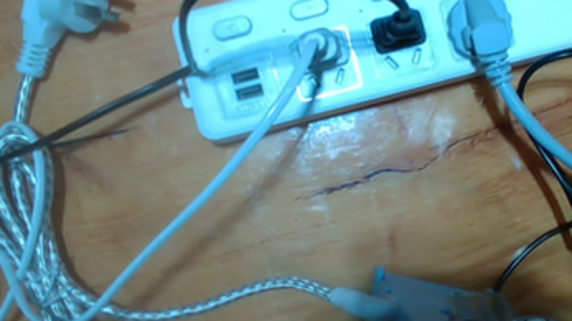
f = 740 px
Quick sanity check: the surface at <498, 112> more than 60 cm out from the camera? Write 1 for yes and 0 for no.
0

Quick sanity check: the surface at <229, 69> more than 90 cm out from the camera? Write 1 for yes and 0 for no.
0

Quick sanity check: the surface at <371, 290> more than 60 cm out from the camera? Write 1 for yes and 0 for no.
0

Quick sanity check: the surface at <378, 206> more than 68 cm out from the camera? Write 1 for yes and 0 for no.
0

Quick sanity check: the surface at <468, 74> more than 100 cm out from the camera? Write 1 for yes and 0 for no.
0

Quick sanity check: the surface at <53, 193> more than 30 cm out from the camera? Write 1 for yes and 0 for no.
1

